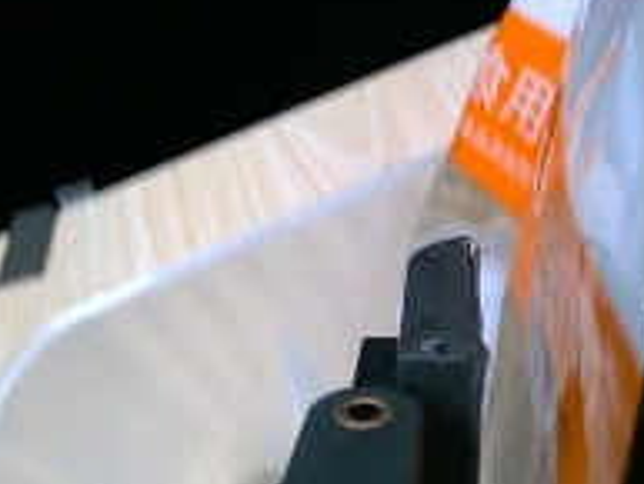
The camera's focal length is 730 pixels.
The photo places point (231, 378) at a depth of 8.5 inches.
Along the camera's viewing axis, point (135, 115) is 32.8 inches out.
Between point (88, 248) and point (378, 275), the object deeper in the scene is point (88, 248).
